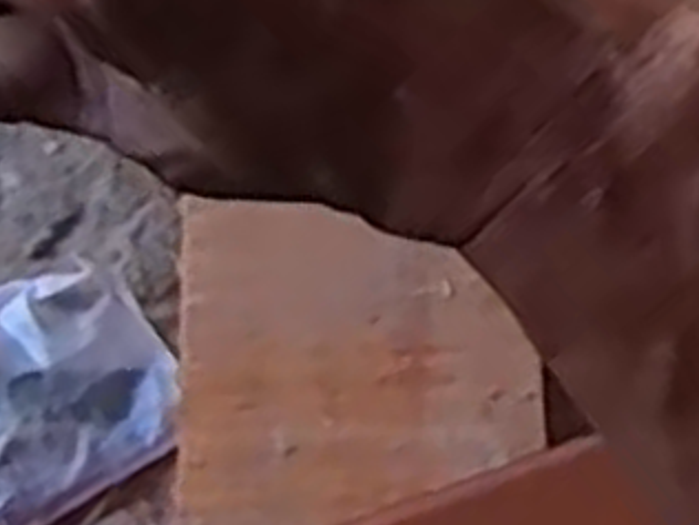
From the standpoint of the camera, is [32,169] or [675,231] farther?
[32,169]

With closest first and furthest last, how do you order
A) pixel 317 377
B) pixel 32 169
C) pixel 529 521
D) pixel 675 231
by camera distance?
pixel 675 231, pixel 529 521, pixel 317 377, pixel 32 169

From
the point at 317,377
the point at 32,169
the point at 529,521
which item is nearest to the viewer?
the point at 529,521

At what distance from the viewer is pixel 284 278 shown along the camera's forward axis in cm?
69.0

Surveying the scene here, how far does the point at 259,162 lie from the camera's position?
0.909 ft

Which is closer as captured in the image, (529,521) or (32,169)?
(529,521)

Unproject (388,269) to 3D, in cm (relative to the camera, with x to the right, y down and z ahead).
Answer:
(1.7, 0.3, 68.5)

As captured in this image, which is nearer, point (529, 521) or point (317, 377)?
point (529, 521)

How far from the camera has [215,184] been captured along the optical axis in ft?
0.948

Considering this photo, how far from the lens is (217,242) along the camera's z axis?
2.281 feet

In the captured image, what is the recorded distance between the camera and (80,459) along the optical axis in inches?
28.97

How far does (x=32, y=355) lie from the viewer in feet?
2.448

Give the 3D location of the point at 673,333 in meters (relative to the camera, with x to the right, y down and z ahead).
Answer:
(0.053, 0.012, 0.261)

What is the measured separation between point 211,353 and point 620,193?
43.5 centimetres

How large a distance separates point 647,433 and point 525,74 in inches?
2.51

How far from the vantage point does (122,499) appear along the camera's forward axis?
0.736 m

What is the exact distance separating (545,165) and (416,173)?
22mm

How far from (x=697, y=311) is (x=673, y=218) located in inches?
0.62

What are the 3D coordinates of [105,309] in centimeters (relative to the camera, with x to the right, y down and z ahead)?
(-11.4, 2.2, 75.5)

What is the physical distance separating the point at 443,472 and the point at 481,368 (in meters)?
0.048

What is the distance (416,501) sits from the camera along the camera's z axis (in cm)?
63.7

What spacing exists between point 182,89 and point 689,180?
0.084 m

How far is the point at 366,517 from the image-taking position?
0.639 meters
